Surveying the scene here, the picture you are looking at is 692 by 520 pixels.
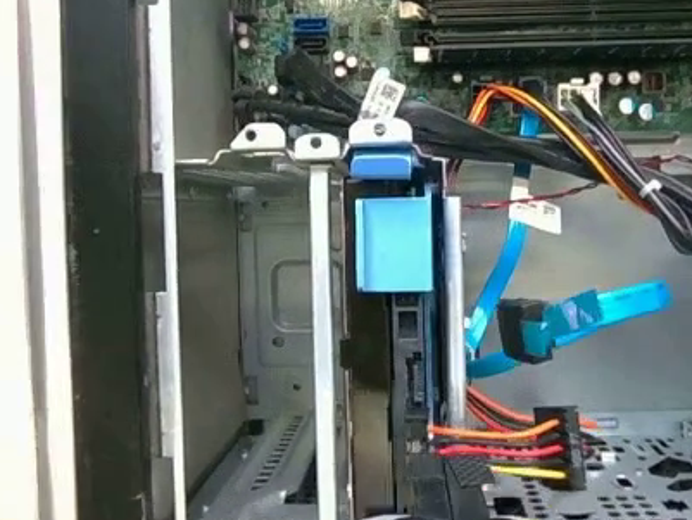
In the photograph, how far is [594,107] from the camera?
0.925 feet

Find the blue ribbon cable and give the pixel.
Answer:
(577, 320)

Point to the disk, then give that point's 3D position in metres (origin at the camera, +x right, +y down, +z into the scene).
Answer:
[390,246], at (0.013, -0.004, 0.190)

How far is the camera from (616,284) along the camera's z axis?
33.8 centimetres

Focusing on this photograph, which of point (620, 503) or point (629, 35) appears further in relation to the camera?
point (629, 35)

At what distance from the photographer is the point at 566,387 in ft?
1.129

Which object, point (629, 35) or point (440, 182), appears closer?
point (440, 182)

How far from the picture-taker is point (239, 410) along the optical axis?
33.0cm

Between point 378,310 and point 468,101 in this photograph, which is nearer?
point 378,310

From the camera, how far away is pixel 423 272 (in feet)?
0.623

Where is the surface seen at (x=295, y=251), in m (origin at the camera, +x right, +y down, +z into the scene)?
(-0.025, -0.005, 0.350)

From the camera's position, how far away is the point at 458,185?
28.0cm

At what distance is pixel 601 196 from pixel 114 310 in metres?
0.248

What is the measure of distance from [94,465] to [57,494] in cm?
22.2

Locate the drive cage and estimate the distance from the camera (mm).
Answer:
(257, 320), 353 mm

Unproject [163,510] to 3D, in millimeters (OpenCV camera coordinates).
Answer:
(-49, 67, 191)

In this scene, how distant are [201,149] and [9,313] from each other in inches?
6.69

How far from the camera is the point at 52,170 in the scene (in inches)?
14.39

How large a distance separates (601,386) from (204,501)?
0.205 metres

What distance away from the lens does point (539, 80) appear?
295mm
